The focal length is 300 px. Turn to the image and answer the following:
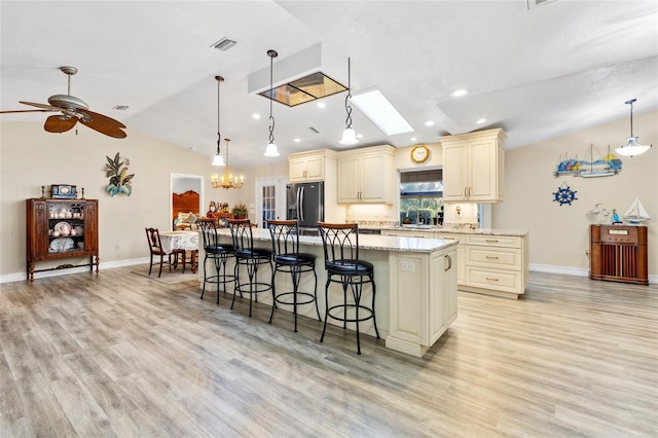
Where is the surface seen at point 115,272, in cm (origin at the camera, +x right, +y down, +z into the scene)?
(-408, 103, 579)

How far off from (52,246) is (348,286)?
566 centimetres

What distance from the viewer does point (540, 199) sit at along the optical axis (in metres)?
5.61

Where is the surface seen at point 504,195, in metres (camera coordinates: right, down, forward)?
(3.40, -0.45, 5.88)

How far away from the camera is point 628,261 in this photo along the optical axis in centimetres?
484

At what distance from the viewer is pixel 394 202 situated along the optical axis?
595cm

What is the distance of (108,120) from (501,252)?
196 inches

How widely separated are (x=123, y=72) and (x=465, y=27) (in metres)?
3.64

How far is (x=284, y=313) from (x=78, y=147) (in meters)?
5.58

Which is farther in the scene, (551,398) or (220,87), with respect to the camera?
(220,87)

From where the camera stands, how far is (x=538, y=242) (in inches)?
223

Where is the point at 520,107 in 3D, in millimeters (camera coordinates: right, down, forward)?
(2465, -1434, 3891)

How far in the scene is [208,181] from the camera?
26.4ft

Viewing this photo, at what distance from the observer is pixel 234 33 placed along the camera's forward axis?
295 centimetres

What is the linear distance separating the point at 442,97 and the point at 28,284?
6868 millimetres

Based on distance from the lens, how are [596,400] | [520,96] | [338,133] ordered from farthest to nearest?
1. [338,133]
2. [520,96]
3. [596,400]

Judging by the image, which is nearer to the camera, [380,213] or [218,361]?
[218,361]

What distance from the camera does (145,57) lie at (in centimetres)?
321

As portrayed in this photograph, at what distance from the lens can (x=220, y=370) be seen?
226cm

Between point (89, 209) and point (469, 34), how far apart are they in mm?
6594

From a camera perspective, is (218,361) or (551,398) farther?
(218,361)

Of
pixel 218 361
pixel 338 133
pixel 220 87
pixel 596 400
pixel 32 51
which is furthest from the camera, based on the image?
pixel 338 133

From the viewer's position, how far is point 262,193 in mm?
8352
